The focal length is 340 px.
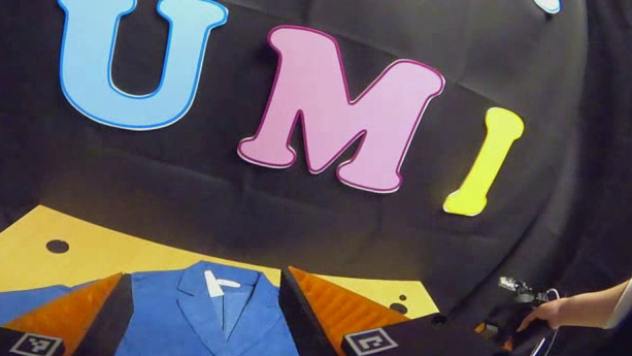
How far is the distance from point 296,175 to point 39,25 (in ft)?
2.02

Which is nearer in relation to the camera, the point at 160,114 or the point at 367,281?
the point at 160,114

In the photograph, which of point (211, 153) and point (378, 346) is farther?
point (211, 153)

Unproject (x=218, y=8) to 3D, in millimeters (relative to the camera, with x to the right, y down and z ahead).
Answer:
(-145, -317, 460)

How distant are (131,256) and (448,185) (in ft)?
2.41

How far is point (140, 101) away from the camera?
0.51 metres

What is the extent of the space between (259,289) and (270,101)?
0.48 metres

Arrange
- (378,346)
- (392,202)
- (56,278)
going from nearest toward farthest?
(378,346)
(56,278)
(392,202)

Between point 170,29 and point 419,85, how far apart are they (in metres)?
0.47

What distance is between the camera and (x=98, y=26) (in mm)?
421

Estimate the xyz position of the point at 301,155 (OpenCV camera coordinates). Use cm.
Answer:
(-2.7, -4.9, 63.3)

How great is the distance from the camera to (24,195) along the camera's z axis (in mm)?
560

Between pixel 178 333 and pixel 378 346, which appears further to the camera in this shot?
pixel 178 333

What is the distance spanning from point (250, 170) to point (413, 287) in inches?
26.49

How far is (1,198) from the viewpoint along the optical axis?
547 mm

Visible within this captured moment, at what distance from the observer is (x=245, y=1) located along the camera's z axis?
1.528ft

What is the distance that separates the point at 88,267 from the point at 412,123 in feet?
2.39

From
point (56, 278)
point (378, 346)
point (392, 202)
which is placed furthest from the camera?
point (392, 202)

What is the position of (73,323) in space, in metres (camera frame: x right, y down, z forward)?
(-0.074, 0.061, 0.080)

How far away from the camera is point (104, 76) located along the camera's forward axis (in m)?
0.47

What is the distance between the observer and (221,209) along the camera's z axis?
669mm

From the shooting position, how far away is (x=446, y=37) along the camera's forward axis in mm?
557

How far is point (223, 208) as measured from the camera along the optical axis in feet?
2.20
